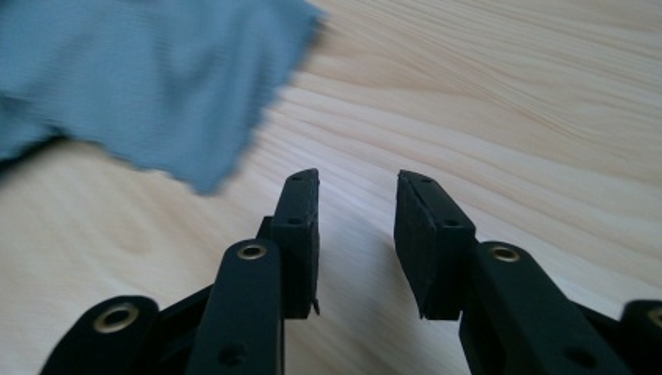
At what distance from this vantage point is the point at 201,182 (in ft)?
0.429

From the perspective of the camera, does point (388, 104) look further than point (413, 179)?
Yes

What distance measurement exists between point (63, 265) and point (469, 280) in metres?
0.129

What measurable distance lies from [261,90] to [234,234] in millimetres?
70

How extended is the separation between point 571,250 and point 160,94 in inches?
6.84

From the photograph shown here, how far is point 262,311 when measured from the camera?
53 millimetres

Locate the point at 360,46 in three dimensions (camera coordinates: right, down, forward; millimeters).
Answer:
(15, -71, 171)

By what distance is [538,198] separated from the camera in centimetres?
12.3

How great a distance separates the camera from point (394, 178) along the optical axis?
0.425 feet

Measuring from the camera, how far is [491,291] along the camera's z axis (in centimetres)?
6.1

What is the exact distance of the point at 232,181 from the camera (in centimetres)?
13.1

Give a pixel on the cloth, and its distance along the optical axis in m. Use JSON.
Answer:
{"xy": [146, 77], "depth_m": 0.157}

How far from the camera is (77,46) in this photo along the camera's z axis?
0.538 ft

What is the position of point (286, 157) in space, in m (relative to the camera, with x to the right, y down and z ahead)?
(-0.018, -0.012, 0.136)

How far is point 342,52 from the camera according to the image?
0.554 feet

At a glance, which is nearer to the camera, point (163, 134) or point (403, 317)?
point (403, 317)

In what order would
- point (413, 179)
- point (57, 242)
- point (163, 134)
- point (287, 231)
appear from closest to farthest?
point (287, 231), point (413, 179), point (57, 242), point (163, 134)

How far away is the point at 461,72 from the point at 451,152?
0.160 feet
